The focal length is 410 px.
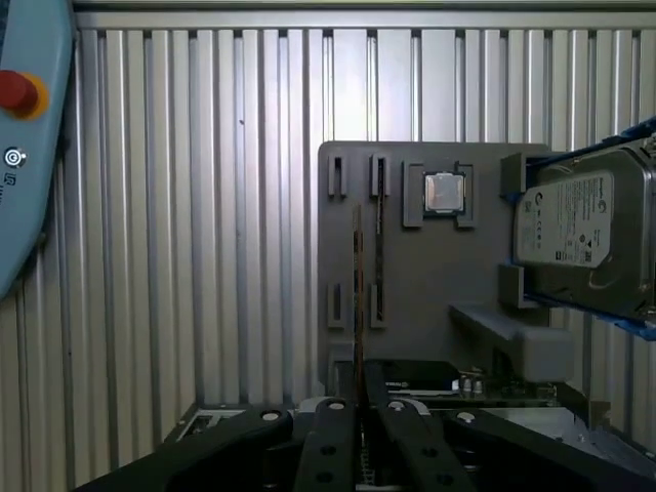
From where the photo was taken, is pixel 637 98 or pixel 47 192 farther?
pixel 637 98

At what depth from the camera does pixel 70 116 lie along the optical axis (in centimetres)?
35.0

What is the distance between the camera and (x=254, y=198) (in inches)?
14.01

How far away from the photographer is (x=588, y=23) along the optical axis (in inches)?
13.89

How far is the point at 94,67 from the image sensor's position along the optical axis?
34.9cm

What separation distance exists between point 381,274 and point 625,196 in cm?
17.9

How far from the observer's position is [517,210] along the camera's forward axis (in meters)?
0.339

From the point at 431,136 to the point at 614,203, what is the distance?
16.2 centimetres

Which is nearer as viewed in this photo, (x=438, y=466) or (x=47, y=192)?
(x=438, y=466)

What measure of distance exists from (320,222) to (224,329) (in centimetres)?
12.7

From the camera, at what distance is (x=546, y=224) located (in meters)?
0.296

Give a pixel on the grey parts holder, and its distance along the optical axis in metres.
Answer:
(431, 297), 0.353 metres

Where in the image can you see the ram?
[358,297]

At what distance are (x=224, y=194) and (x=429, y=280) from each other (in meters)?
0.194

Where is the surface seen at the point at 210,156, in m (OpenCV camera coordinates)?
(-0.104, -0.083, 0.354)

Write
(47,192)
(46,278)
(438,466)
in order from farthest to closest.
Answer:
(46,278) → (47,192) → (438,466)

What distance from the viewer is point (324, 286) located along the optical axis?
349 millimetres

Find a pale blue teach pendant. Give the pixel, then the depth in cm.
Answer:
[26,155], 32.1 cm

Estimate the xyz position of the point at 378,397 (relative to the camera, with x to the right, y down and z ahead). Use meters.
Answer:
(0.015, 0.045, 0.125)

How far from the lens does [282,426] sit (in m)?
0.106
